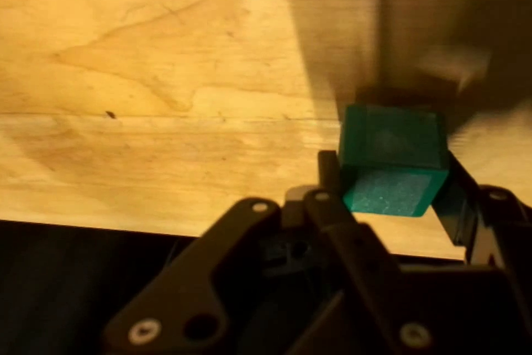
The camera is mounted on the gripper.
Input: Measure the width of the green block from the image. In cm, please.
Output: 3.9
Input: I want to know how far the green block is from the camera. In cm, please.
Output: 15.0
